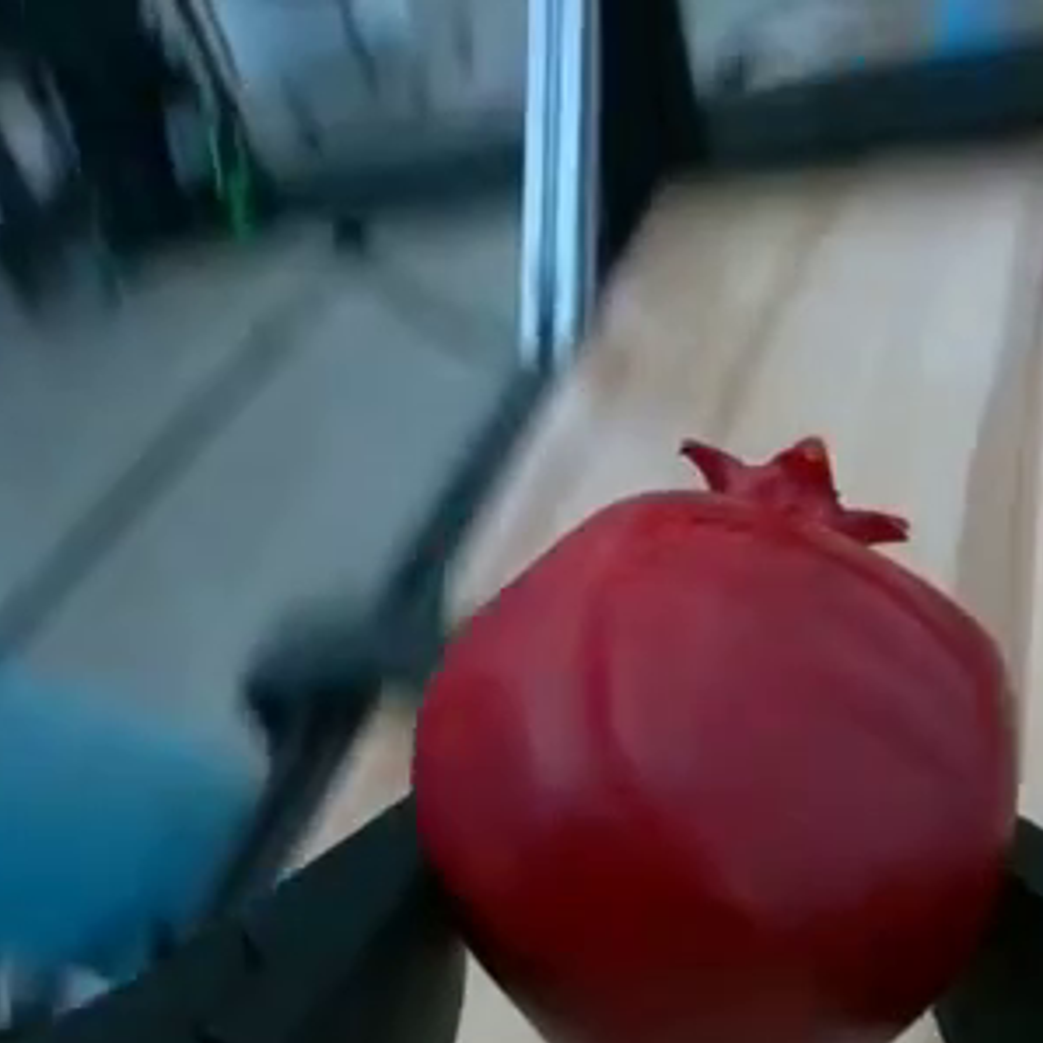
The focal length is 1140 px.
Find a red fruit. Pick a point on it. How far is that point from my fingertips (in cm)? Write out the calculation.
Where the fingertips would meet: at (699, 832), depth: about 10.9 cm
Red fruit: at (719, 768), depth: about 7.5 cm
Forward = object depth - fingertip depth = 7.5 - 10.9 = -3.4 cm
Right of the fingertips: about -0.2 cm
Down from the fingertips: about -1.0 cm
Distance = sqrt(forward^2 + right^2 + down^2) = sqrt((-3.4)^2 + (-0.2)^2 + (-1.0)^2) = 3.5 cm
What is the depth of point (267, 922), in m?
0.07
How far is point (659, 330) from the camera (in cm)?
36.6
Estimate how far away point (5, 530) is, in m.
2.04
